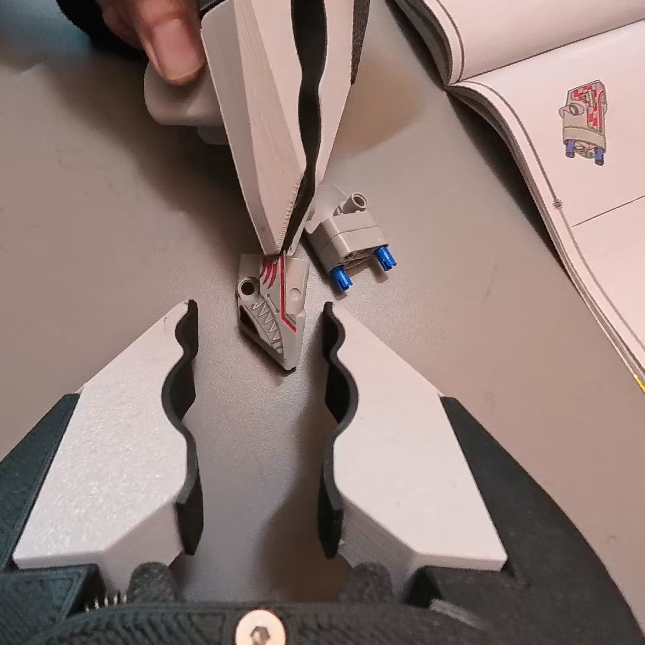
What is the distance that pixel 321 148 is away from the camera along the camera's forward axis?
0.14 meters

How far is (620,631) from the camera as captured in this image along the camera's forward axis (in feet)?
0.19

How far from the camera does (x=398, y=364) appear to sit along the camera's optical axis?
10.5 cm

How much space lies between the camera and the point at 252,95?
4.51 inches

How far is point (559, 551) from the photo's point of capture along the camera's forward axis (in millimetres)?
67

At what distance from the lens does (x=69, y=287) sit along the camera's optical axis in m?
0.15

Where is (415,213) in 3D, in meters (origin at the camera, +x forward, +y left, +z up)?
(0.179, -0.035, 0.043)

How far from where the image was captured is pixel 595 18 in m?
0.22

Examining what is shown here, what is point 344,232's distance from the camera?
0.15 metres

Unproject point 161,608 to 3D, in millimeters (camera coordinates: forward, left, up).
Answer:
(48, 20, -35)

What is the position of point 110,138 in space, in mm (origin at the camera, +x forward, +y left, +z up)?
(169, 89, 77)

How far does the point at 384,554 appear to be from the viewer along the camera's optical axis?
6.6 centimetres
